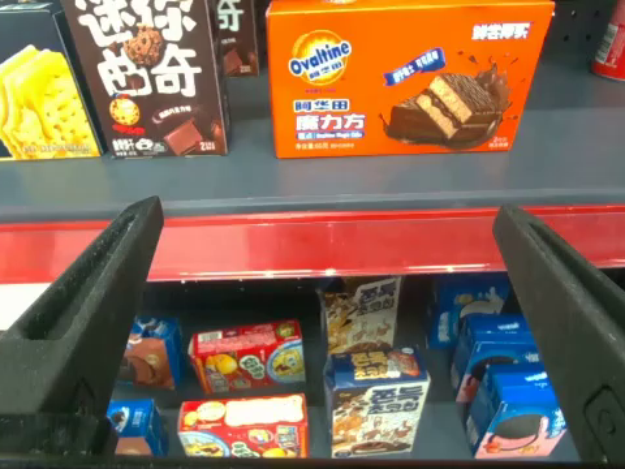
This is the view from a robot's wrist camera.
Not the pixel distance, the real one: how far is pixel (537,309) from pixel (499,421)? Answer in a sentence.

Pixel (499,421) lies at a distance from pixel (537,309) of about 42.8cm.

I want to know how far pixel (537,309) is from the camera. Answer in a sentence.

The z-distance from the camera to pixel (537,309) is 10.6cm.

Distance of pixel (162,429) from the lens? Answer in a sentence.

Pixel (162,429) is at a depth of 50.7cm.

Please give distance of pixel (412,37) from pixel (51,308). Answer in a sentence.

The vector from pixel (412,37) to pixel (51,308) has a length of 25.3cm.

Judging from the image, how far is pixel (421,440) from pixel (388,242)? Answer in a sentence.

A straight line from pixel (421,440) to pixel (388,242) would be 35.9cm long.

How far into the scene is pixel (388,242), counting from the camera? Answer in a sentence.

The estimated depth of pixel (388,242) from the camera is 26.7cm.

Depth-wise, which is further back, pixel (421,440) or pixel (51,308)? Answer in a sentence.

Comparing how far pixel (421,440) and pixel (51,308) are from the camera, the farther is pixel (421,440).

